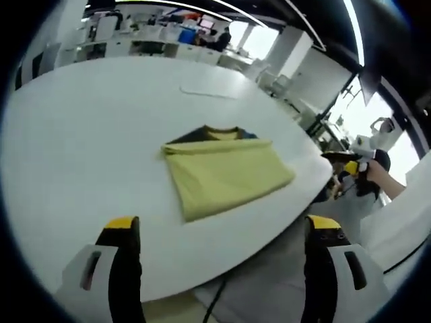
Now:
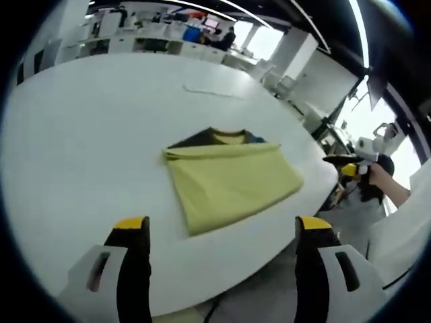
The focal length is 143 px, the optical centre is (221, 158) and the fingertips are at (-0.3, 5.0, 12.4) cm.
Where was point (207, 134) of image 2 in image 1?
[202, 131]
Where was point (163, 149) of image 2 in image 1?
[162, 145]
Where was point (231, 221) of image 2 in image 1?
[224, 208]
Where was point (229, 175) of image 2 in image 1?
[223, 168]
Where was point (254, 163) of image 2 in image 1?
[247, 157]
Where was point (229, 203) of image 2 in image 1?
[223, 192]
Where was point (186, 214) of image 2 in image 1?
[183, 202]
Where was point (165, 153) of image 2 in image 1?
[164, 148]
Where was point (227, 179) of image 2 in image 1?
[221, 171]
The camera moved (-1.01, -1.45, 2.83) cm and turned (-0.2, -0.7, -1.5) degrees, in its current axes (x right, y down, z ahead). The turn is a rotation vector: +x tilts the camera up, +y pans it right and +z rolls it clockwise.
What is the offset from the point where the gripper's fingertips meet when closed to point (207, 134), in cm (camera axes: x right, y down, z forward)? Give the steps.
In image 1: (202, 131)
Lens distortion: small
With the camera's turn undone = (202, 131) rotated by (0.2, 0.7, 1.5) degrees = (204, 130)
Shift in y = 130 − 134 = -4 px, too small to triangulate
Estimated depth ≈ 35.5 cm
Right of the camera = (x − centre x) × depth / focal length = (207 − 221) × 35.5 / 143 = -3.5 cm
Down from the camera = (y − centre y) × depth / focal length = (134 − 158) × 35.5 / 143 = -6.0 cm
From the fingertips = (right, down, depth) − fingertips = (-3.5, -6.0, 35.5) − (-0.3, 5.0, 12.4) = (-3.2, -11.0, 23.1) cm
Between the fingers? no
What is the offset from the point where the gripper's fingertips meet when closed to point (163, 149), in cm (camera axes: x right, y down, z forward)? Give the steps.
In image 1: (162, 145)
Lens distortion: small
With the camera's turn undone = (162, 145) rotated by (0.2, 0.7, 1.5) degrees = (164, 143)
Shift in y = 143 − 149 = -6 px, too small to triangulate
Estimated depth ≈ 26.8 cm
Right of the camera ≈ -11.6 cm
Down from the camera ≈ -1.8 cm
From the fingertips = (right, down, depth) − fingertips = (-11.6, -1.8, 26.8) − (-0.3, 5.0, 12.4) = (-11.3, -6.8, 14.4) cm
Between the fingers? no
